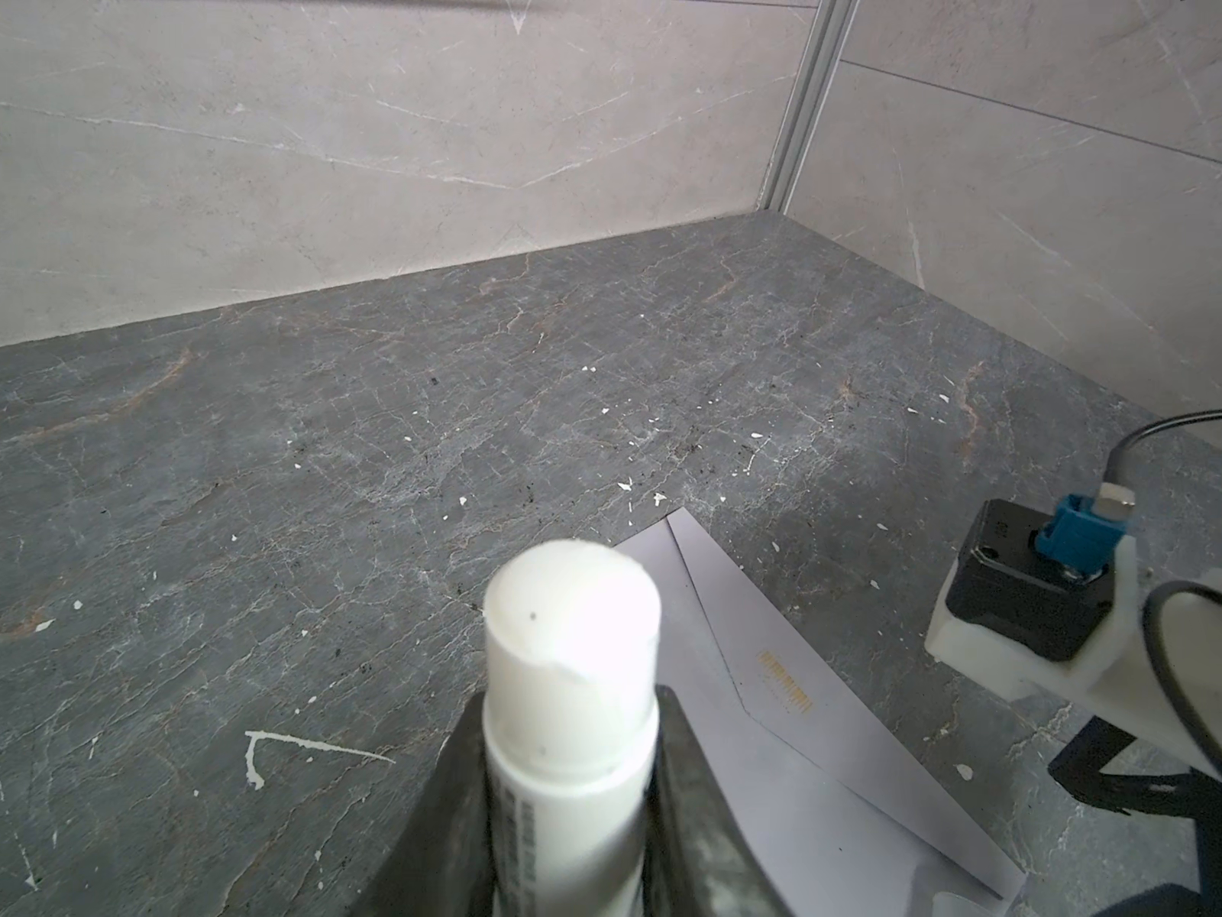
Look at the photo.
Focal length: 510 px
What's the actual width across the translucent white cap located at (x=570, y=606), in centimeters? 2.0 cm
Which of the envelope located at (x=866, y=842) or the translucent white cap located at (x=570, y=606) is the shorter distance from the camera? The translucent white cap
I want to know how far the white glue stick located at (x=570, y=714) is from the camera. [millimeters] 59 mm
